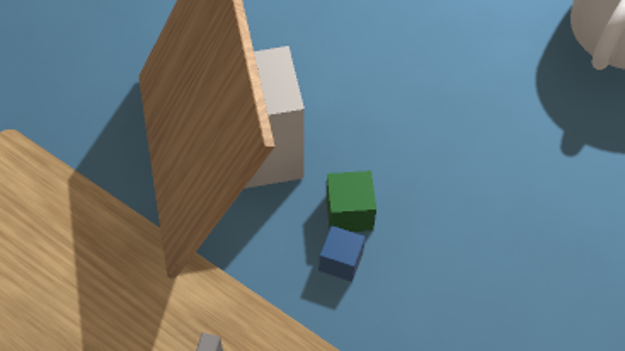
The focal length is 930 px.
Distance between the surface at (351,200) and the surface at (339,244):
2.9 cm
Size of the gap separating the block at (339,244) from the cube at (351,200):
0.6 cm
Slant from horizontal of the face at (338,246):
0 degrees
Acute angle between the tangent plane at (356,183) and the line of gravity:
90 degrees
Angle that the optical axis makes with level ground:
59 degrees
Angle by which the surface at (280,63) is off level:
0 degrees
